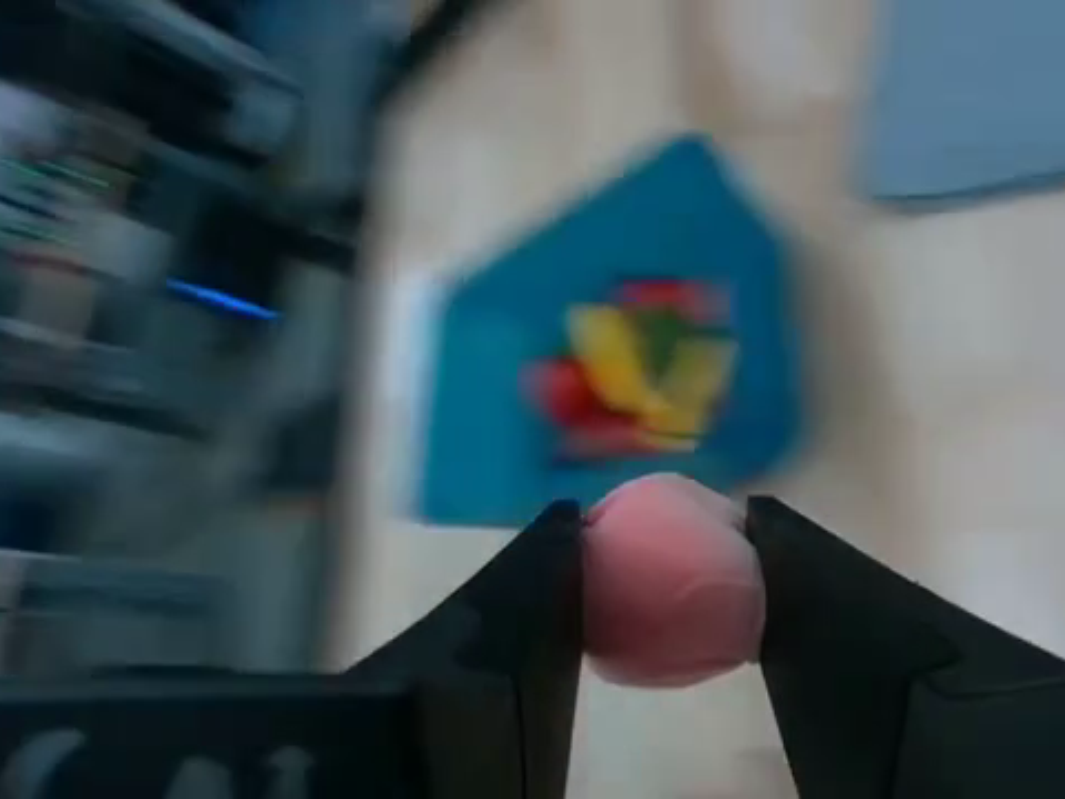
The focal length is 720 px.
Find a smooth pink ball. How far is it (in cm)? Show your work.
Pixel: (673, 589)
Edge pixels: (674, 476), (674, 684)
Apparent span = 684 − 476 = 208 px
Actual span ≈ 2.8 cm
Depth = focal length × actual span / apparent span = 720 × 2.8 / 208 = 9.7 cm
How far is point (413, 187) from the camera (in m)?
0.58
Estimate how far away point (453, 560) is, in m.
0.41
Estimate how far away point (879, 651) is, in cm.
6.4
